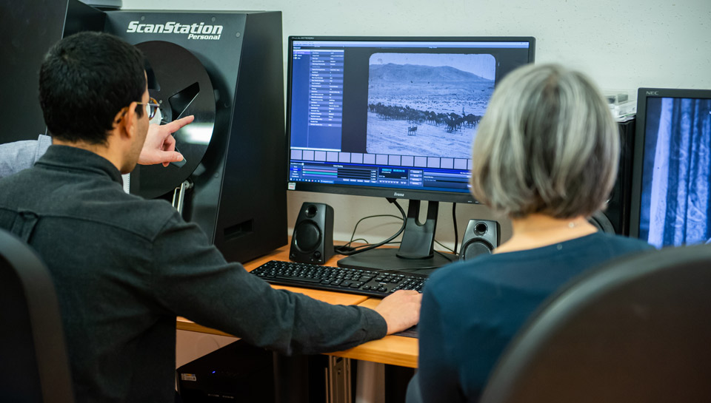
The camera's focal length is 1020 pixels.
Measured from the camera, the farther of the monitor stand at <409, 246> and the woman with gray hair at <543, 212> is the monitor stand.
The image puts the computer keyboard at <339, 278> at a depth of 2.21 meters.
The computer monitor at <393, 123> sits 2.37 meters from the camera.
With point <578, 167> set to zero depth, point <322, 117> sits at 0.91 meters.
Point <523, 271> is at a depth of 1.52 meters.
The estimated depth of point <402, 61> from the camera is 2.35 meters.
The distance of point <523, 271> from the computer keyboard at <339, 278> is about 0.75 meters.
